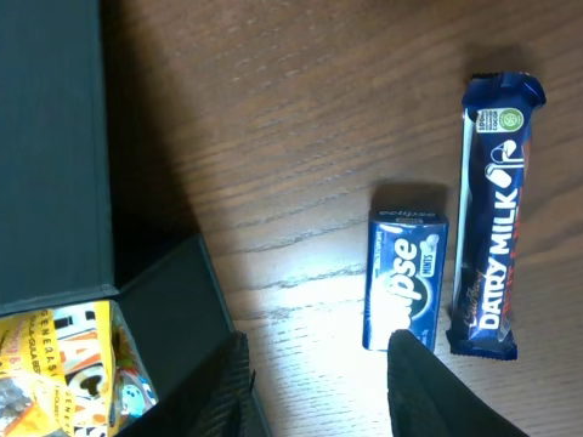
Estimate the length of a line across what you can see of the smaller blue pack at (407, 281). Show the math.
Real size ≈ 3.7 cm
Edges: (367, 279), (441, 283)
Size in pixels = √((441 − 367)² + (283 − 279)²) = 74 px
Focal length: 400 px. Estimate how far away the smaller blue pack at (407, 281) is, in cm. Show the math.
Depth = focal length × real size ÷ size in pixels = 400 × 3.7 ÷ 74 = 20.0 cm
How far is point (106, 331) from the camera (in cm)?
20.3
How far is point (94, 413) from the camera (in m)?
0.211
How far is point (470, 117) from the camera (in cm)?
18.2
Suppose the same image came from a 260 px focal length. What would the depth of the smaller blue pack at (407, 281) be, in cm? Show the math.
Depth = focal length × real size ÷ size in pixels = 260 × 3.7 ÷ 74 = 13.0 cm
